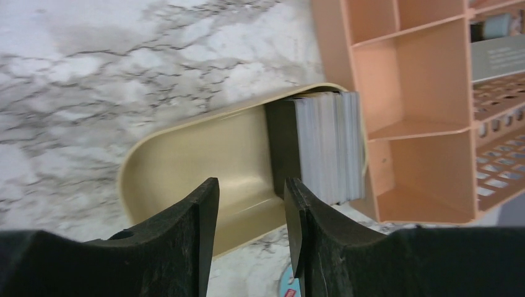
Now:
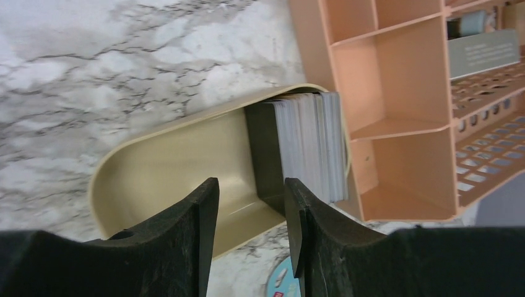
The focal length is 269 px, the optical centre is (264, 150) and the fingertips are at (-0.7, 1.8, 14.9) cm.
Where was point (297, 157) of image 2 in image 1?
[315, 154]
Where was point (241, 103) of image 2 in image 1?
[262, 100]
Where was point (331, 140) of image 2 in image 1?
[349, 139]
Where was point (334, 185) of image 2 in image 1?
[351, 184]
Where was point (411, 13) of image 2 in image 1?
[433, 15]
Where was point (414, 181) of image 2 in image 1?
[432, 184]
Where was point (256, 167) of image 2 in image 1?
[274, 163]
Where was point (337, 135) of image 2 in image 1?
[355, 134]
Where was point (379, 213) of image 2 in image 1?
[395, 214]
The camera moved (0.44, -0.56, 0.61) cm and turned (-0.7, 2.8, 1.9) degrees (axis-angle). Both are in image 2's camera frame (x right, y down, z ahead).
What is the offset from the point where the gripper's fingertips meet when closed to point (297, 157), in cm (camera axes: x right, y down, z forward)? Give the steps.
In image 1: (315, 154)
Lens distortion: small
Without the rotation = (315, 154) rotated by (0.7, -2.8, -1.9) degrees = (302, 149)
Parallax in y = 149 - 157 = -8 px, too small to triangulate
Depth by eye ≈ 18.8 cm
Right of the camera = (x - centre x) × depth / focal length = (297 - 264) × 18.8 / 269 = 2.3 cm
Down from the camera = (y - centre y) × depth / focal length = (157 - 150) × 18.8 / 269 = 0.5 cm
Offset = (right, down, depth) - fingertips = (2.3, 0.5, 18.8) - (-0.7, 1.8, 14.9) = (3.0, -1.3, 3.9) cm
Between the fingers? no
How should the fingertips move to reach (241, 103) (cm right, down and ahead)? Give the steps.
In image 1: (262, 100)
Lens distortion: small
Without the rotation = (262, 100) rotated by (0.7, -2.8, -1.9) degrees = (247, 97)
Parallax in x = 247 - 241 = 6 px, too small to triangulate
Depth by eye ≈ 18.7 cm
Right of the camera = (x - centre x) × depth / focal length = (241 - 264) × 18.7 / 269 = -1.6 cm
Down from the camera = (y - centre y) × depth / focal length = (103 - 150) × 18.7 / 269 = -3.3 cm
Offset = (right, down, depth) - fingertips = (-1.6, -3.3, 18.7) - (-0.7, 1.8, 14.9) = (-0.9, -5.1, 3.8) cm
Between the fingers? no
